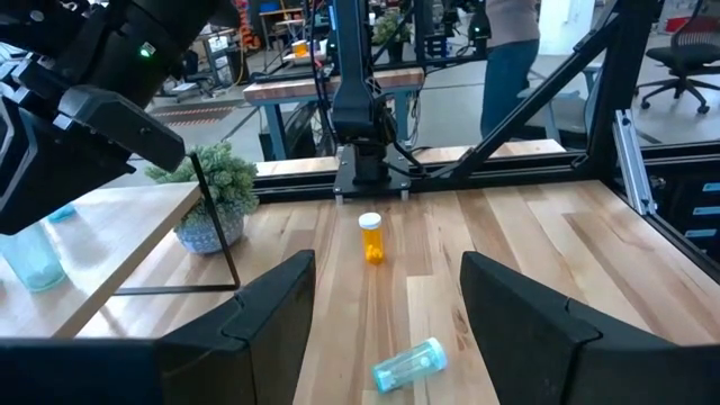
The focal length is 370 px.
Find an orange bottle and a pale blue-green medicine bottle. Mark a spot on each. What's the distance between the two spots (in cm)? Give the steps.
Orange bottle: at (371, 221), depth ≈ 43.6 cm
Pale blue-green medicine bottle: at (421, 360), depth ≈ 31.5 cm
Offset across the image ≈ 12.3 cm
Depth offset = 43.6 − 31.5 = 12.1 cm
Distance = √(offset across the image² + depth offset²) = √(12.3² + 12.1²) = 17.3 cm
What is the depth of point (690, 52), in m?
3.04
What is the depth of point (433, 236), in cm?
49.5
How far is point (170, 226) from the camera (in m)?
0.32
